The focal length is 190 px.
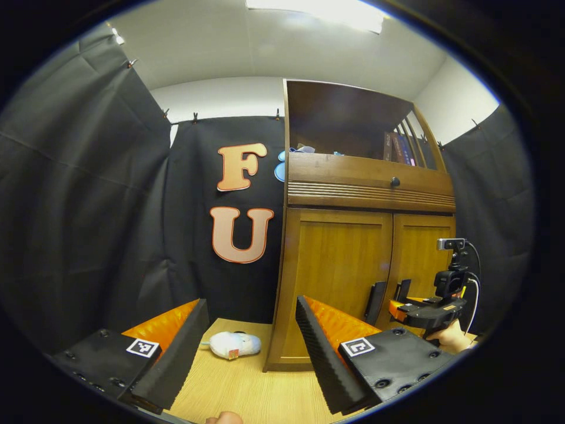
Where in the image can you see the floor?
[249, 389]

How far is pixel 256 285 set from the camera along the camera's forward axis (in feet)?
2.84

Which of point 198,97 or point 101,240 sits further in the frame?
point 198,97

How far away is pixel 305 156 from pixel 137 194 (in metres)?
0.71

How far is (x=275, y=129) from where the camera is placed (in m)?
1.02

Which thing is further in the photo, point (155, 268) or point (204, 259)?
point (204, 259)

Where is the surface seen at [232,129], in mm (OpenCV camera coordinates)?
(-291, -583, 1037)

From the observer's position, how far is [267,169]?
93.8 cm

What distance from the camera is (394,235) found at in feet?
1.33

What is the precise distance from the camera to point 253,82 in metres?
2.08

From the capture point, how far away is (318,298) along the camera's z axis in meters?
0.39

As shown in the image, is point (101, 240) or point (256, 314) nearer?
point (101, 240)

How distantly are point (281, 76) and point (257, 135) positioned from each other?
2.15m

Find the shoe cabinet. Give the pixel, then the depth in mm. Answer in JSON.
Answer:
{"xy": [344, 188], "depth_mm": 420}

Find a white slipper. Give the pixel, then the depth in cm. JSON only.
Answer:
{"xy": [232, 344], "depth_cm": 44.5}

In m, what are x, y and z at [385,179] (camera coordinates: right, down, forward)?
(0.266, -0.091, 0.425)

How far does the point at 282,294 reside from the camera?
38.5cm

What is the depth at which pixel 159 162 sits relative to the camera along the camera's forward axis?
31.98 inches

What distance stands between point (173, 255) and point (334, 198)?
80.9 cm

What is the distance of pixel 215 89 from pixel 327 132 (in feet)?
7.37
